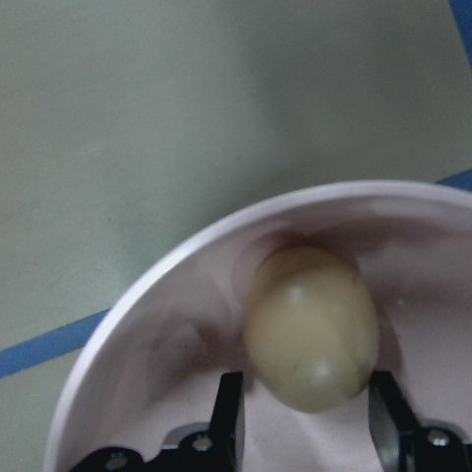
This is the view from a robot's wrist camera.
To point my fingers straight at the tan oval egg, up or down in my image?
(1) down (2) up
(2)
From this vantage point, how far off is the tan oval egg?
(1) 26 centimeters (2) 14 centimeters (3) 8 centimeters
(2)
